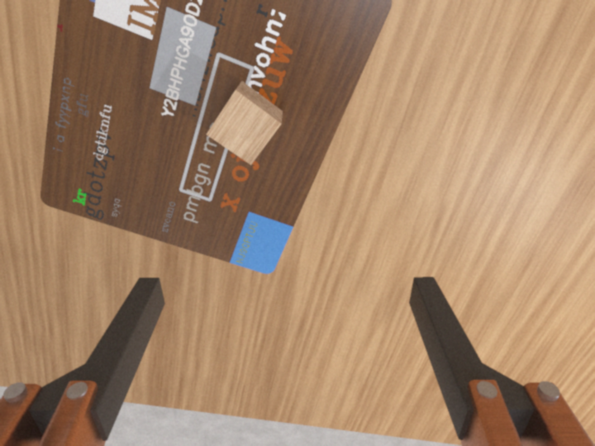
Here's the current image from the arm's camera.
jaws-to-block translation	0.033 m to the left, 0.008 m up, 0.181 m forward.
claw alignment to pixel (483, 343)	0.218 m to the right, 0.259 m down.
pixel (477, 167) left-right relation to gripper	Right.
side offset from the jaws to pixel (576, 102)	0.235 m to the right.
